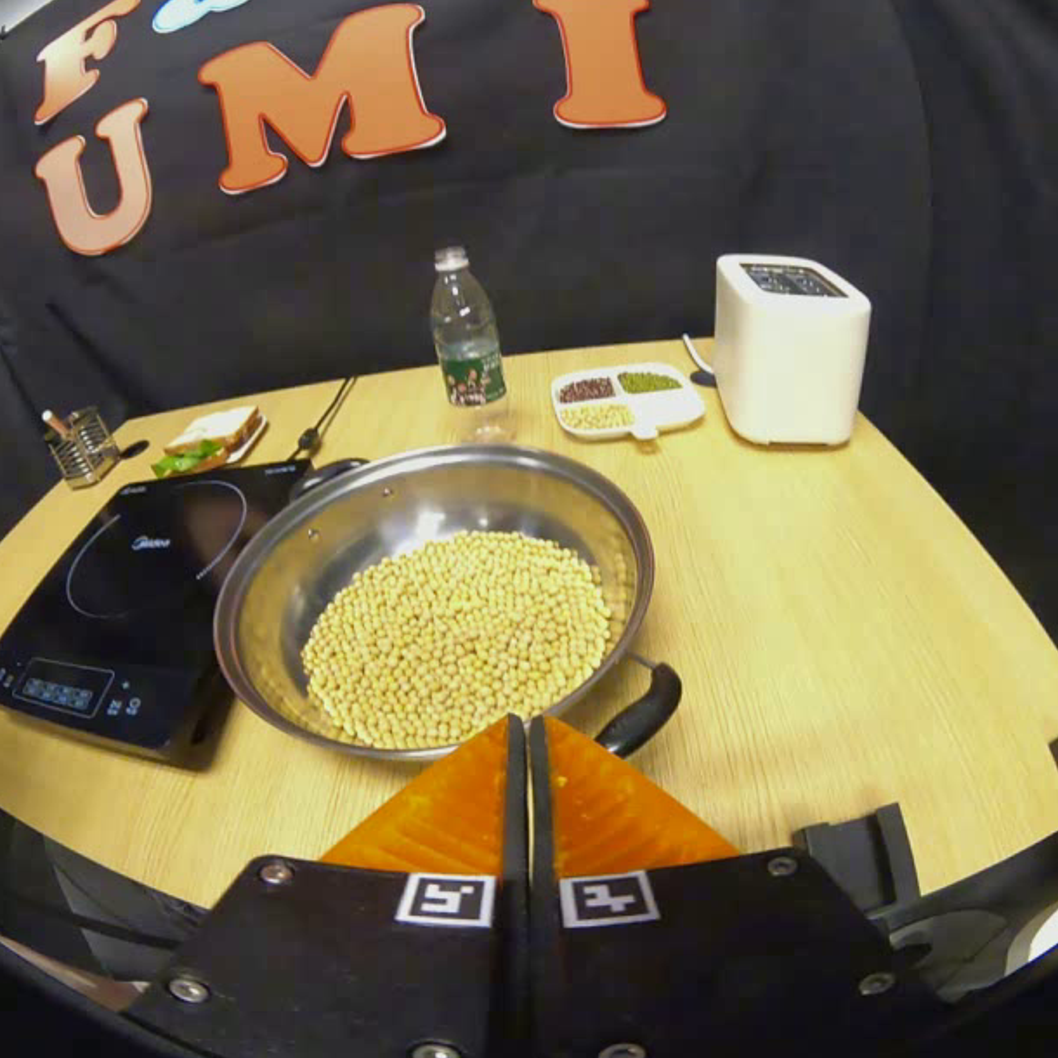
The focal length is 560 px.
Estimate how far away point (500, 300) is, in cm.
76.4
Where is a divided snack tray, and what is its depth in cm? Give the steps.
Position in the image: (666, 406)
Endpoints: (555, 411), (698, 394)
Size in pixels = √((698 − 555)² + (411 − 394)²) = 144 px
Actual size ≈ 15.5 cm
Distance = focal length × actual size ÷ size in pixels = 560 × 15.5 ÷ 144 = 60.3 cm
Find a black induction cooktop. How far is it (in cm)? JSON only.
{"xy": [104, 654], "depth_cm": 29.6}
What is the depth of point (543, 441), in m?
0.558
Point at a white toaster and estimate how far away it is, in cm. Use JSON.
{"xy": [790, 307], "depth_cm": 40.1}
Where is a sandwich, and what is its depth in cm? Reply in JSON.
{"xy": [219, 437], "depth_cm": 59.3}
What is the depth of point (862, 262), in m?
0.676
